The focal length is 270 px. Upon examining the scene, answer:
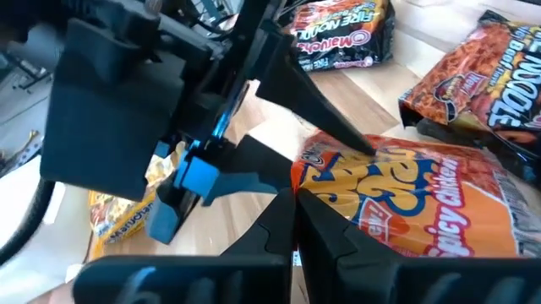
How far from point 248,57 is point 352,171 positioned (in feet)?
0.244

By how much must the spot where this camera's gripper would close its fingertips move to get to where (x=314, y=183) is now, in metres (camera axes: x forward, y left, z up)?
(0.014, -0.009, 0.006)

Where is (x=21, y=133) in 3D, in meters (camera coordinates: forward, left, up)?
(3.456, 3.199, 0.262)

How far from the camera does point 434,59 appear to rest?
0.279 meters

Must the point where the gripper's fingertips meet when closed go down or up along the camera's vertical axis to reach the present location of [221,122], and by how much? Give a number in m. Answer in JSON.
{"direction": "up", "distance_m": 0.036}

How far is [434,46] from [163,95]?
0.300 metres

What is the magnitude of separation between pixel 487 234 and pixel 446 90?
0.131 meters

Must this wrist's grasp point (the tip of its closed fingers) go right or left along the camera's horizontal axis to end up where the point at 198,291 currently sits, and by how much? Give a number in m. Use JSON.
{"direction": "left", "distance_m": 0.020}

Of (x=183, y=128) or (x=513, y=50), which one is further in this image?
(x=513, y=50)

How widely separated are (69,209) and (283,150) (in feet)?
0.839

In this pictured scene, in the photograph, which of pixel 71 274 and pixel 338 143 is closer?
pixel 338 143

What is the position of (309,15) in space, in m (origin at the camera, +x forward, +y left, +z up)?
(0.364, -0.050, 0.185)

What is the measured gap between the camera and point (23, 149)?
3079mm

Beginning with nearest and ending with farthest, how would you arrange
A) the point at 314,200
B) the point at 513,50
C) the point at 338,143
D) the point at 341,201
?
1. the point at 314,200
2. the point at 341,201
3. the point at 338,143
4. the point at 513,50

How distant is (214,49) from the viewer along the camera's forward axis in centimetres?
13.4

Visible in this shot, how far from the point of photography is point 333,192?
12.3cm

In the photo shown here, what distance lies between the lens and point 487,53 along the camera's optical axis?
8.11 inches

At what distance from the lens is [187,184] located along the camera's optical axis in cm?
15.0

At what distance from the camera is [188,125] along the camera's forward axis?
5.30 inches

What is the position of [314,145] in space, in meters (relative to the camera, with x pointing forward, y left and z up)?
(0.152, -0.024, 0.005)

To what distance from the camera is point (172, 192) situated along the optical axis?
15.7 cm

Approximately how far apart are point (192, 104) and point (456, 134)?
0.183 m

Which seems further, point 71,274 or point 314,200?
point 71,274

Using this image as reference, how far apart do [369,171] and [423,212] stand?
1.17 inches

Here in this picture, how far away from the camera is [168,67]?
11.1 cm

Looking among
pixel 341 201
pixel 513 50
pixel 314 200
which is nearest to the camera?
pixel 314 200

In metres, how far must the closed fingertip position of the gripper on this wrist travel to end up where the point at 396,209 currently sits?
0.045
